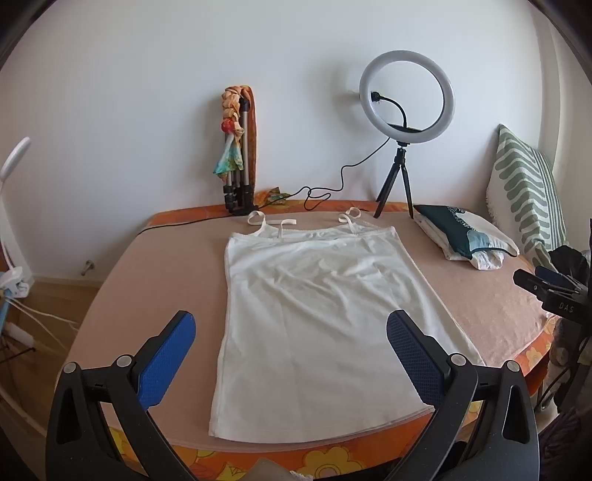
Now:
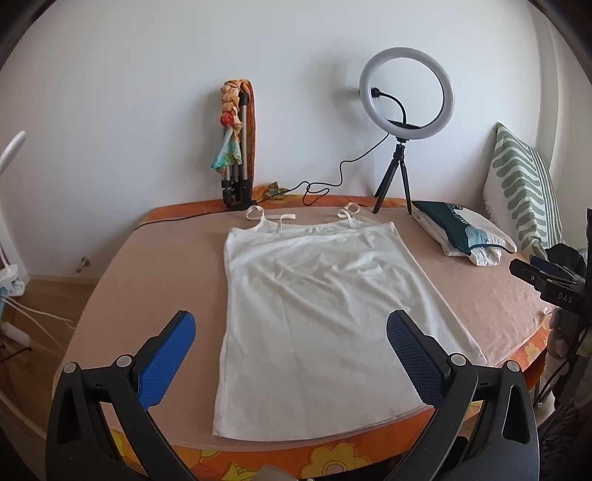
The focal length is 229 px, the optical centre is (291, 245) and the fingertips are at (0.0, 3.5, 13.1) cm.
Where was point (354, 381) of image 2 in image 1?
[351, 385]
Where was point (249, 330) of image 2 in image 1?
[247, 334]
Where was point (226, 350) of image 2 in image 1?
[224, 354]
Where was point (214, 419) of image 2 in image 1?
[211, 421]
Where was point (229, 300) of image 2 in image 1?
[228, 305]
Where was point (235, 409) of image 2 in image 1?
[231, 411]
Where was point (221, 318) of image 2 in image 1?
[220, 322]
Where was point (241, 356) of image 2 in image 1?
[239, 359]
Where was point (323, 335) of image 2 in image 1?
[321, 340]
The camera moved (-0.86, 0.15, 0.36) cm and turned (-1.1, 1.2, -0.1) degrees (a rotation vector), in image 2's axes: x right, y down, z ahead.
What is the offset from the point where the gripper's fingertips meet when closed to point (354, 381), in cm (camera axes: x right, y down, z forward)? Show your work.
In image 1: (351, 385)
Lens distortion: too large to triangulate
Estimated depth ≈ 22.0 cm
Right of the camera ≈ 7.2 cm
Down from the camera ≈ 15.6 cm
Offset = (right, down, depth) - fingertips = (7.2, 15.6, 22.0) - (0.0, 3.5, 13.1) = (7.2, 12.1, 8.9) cm
Is that point where the fingertips would close? no
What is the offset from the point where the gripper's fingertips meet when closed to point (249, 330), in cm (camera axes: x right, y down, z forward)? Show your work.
In image 1: (247, 334)
Lens distortion: small
Corrected for the turn = (247, 334) rotated by (1.1, -1.2, 0.1) degrees = (242, 329)
Parallax in x = 242 - 249 = -7 px, too small to triangulate
Estimated depth ≈ 27.4 cm
Right of the camera ≈ -5.4 cm
Down from the camera ≈ 10.9 cm
Offset = (right, down, depth) - fingertips = (-5.4, 10.9, 27.4) - (0.0, 3.5, 13.1) = (-5.4, 7.4, 14.3) cm
Is that point where the fingertips would close? no
